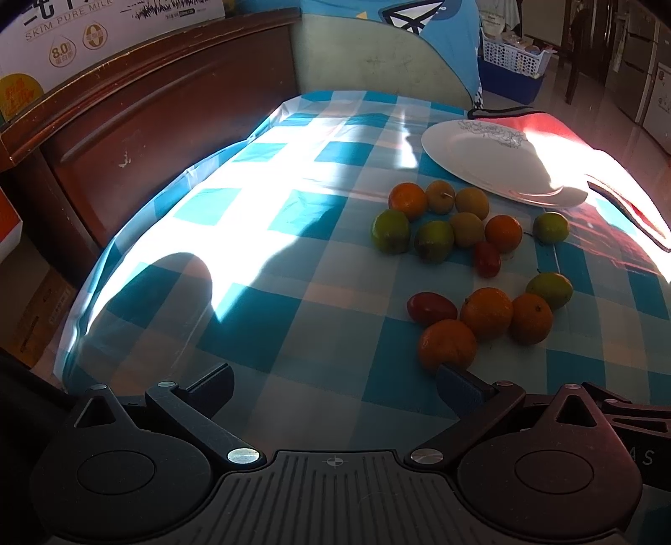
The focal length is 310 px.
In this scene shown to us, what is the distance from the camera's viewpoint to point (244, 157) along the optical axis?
0.354 m

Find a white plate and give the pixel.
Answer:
(495, 164)

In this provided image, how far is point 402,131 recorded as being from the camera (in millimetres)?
369

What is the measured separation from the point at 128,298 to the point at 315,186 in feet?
0.659

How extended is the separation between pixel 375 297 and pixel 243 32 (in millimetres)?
371

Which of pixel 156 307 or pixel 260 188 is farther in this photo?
pixel 260 188

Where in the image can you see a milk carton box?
(84, 33)

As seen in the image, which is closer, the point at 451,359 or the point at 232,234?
the point at 451,359

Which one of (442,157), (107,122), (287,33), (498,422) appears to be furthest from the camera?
(287,33)

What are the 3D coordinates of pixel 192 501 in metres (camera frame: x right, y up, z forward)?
(-0.027, -0.039, 0.044)

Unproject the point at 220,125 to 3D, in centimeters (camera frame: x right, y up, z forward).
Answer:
(-14.8, 21.1, 34.2)

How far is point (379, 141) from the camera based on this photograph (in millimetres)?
348

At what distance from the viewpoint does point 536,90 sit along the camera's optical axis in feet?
4.237

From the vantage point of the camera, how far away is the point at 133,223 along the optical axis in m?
0.254

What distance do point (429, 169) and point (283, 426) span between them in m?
0.277

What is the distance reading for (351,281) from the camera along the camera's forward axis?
0.717 feet

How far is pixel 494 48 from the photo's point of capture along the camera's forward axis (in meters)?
1.197

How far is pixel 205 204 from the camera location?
0.963 feet

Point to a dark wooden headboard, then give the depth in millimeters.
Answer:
(139, 125), 226 millimeters

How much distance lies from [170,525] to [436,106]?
55.5 centimetres
